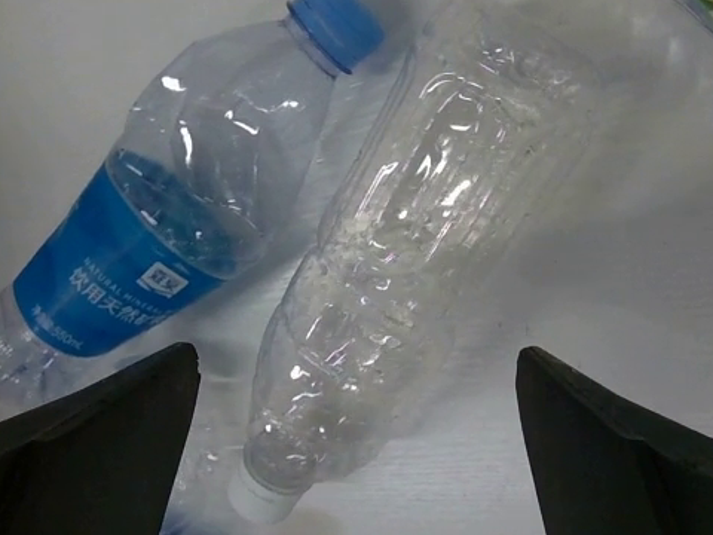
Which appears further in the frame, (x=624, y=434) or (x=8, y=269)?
(x=8, y=269)

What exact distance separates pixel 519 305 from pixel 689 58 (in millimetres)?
100

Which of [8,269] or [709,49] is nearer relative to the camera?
[709,49]

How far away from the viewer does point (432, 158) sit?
22.5cm

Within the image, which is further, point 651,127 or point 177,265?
point 177,265

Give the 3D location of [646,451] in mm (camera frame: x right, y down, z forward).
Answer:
(40, 26, 79)

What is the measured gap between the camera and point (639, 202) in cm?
19.7

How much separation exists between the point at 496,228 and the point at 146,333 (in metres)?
0.187

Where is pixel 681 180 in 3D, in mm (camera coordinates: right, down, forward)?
(108, -29, 190)

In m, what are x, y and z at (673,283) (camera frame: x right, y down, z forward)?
(0.109, 0.005, 0.196)

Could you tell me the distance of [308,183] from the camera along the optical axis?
9.82 inches

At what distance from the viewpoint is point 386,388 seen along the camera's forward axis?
0.249 metres

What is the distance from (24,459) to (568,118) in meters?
0.188

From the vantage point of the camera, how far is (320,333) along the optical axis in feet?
0.840

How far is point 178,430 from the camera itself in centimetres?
13.8

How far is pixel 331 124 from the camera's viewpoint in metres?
0.240

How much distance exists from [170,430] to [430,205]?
0.440 ft

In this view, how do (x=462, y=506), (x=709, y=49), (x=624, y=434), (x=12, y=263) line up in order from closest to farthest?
(x=624, y=434), (x=709, y=49), (x=462, y=506), (x=12, y=263)

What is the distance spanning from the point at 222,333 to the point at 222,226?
0.071 m

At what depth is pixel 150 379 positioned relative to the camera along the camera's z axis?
12.1 centimetres

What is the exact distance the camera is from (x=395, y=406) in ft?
0.815

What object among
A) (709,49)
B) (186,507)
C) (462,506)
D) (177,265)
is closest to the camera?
(709,49)
